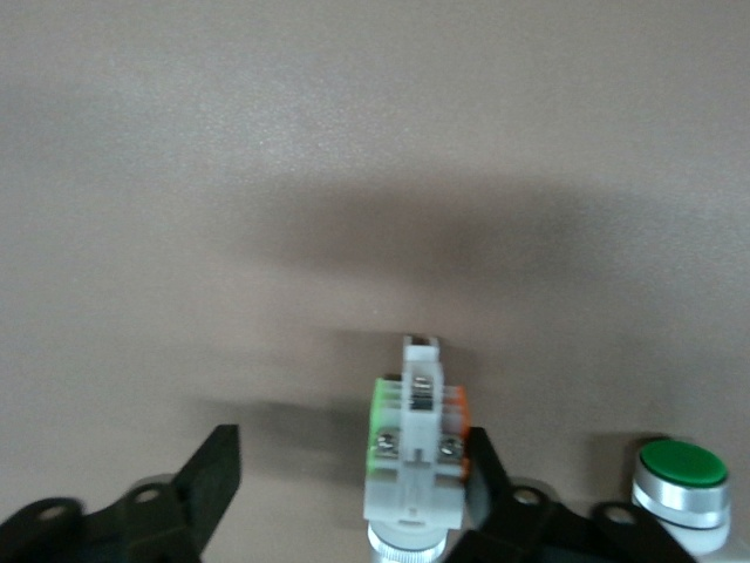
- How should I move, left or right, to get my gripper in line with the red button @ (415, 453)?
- right
